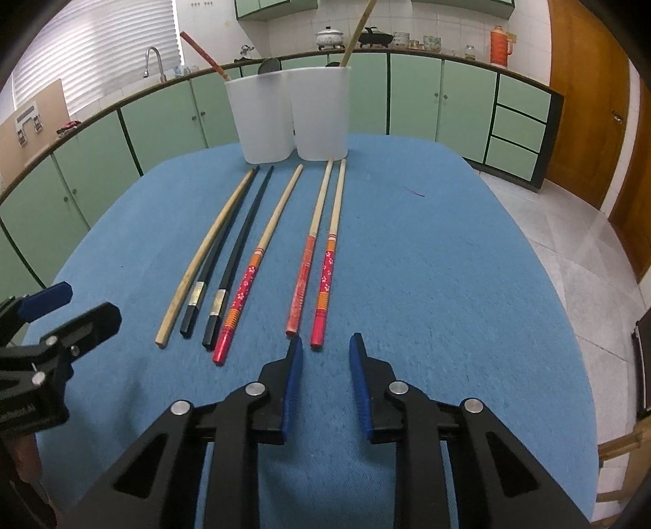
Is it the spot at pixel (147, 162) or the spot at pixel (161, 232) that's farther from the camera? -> The spot at pixel (147, 162)
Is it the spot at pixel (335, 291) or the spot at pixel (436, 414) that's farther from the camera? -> The spot at pixel (335, 291)
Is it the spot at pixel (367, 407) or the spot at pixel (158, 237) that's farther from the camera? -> The spot at pixel (158, 237)
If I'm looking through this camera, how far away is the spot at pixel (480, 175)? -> Approx. 52.6 inches
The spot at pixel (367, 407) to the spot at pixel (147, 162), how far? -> Approx. 62.6 inches
